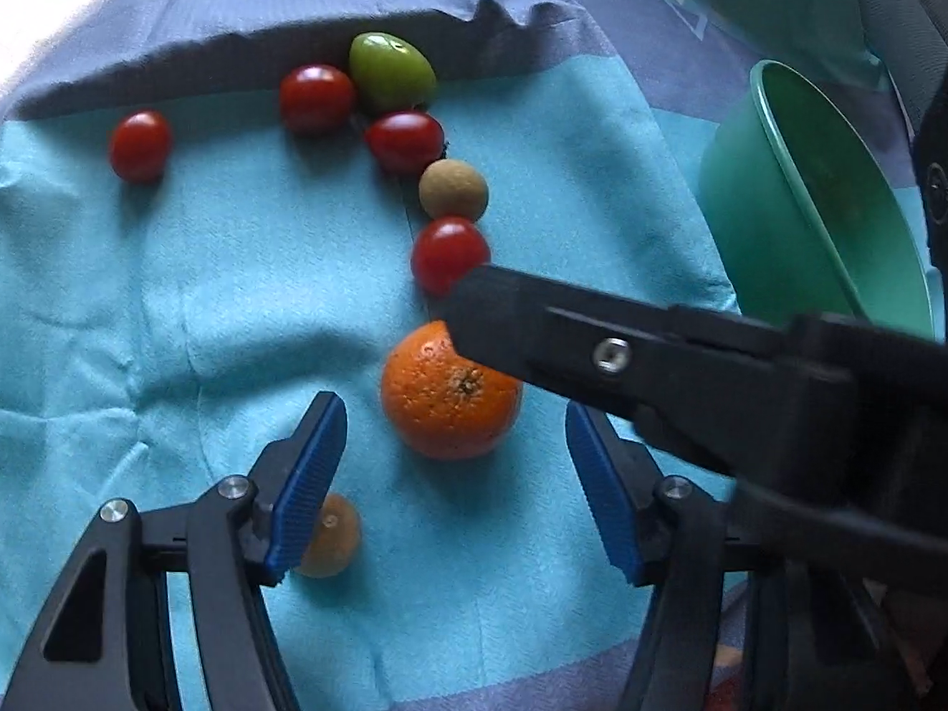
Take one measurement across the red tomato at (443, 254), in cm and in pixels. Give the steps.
True span ≈ 2.7 cm
Edges: (414, 277), (477, 228)
Span in pixels = √((477 - 414)² + (277 - 228)²) = 80 px
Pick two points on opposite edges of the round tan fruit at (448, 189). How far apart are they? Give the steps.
True span ≈ 2.6 cm
Edges: (419, 187), (489, 192)
Span in pixels = √((489 - 419)² + (192 - 187)²) = 70 px
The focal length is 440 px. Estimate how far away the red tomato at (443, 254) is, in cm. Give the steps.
Distance = focal length × true span / span in pixels = 440 × 2.7 / 80 = 14.8 cm
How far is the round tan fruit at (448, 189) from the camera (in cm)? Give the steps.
Distance = focal length × true span / span in pixels = 440 × 2.6 / 70 = 16.3 cm
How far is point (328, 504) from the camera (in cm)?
11.0
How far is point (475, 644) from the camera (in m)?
0.110
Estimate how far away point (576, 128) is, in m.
0.193
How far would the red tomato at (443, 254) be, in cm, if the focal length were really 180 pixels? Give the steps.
Distance = focal length × true span / span in pixels = 180 × 2.7 / 80 = 6.1 cm
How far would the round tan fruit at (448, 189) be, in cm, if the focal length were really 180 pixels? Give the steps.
Distance = focal length × true span / span in pixels = 180 × 2.6 / 70 = 6.7 cm
